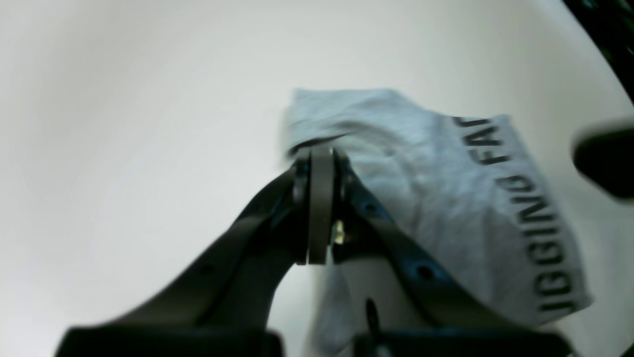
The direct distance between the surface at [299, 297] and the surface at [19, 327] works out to six inches.
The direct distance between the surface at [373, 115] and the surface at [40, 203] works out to ten inches.
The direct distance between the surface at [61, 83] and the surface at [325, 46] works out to nine inches.
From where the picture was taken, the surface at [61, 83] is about eight inches away.
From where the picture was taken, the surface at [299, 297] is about seven inches away.
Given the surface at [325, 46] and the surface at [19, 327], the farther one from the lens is the surface at [325, 46].
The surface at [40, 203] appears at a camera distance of six inches.
